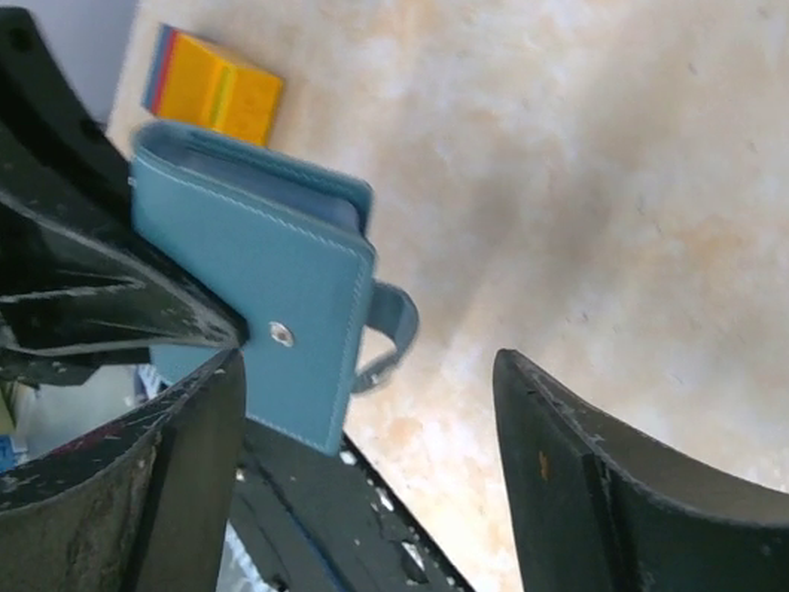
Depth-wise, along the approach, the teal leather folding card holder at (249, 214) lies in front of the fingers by 1.8 inches.
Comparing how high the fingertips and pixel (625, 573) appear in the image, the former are higher.
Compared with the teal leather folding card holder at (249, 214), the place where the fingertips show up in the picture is lower.
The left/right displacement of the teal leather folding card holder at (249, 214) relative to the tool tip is 1.3 inches to the left.
